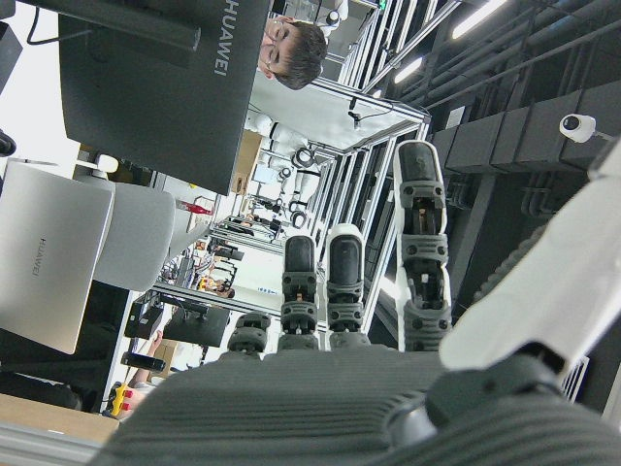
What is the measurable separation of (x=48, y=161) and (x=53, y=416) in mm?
594

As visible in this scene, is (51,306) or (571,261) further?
(51,306)

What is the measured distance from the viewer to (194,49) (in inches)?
24.35

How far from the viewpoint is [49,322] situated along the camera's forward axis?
84.2cm

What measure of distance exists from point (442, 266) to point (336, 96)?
2168 mm

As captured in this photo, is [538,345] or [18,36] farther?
[18,36]

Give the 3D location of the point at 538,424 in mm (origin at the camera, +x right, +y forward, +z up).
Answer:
(40, 79, -33)

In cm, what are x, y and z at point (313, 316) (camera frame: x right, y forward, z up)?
(0.1, 21.8, -3.9)

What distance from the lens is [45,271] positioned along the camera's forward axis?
2.752 feet

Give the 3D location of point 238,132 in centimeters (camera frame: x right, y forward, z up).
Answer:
(-12.1, 74.1, 17.1)

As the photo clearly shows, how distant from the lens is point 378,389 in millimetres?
115

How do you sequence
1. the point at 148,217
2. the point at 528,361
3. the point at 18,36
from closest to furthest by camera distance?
the point at 528,361, the point at 18,36, the point at 148,217

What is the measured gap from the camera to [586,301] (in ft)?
0.309

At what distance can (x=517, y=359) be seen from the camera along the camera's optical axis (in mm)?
92

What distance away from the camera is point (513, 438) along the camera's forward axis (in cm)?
7.9

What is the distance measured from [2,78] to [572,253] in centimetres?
86.5

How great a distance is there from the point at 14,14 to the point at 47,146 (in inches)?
13.04

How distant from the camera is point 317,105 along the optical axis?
2.586 meters

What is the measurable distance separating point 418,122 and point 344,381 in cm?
230.1

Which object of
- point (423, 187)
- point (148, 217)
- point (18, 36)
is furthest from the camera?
point (148, 217)

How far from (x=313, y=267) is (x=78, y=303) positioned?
2.424ft

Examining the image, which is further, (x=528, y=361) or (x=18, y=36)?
(x=18, y=36)

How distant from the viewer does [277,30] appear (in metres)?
1.316
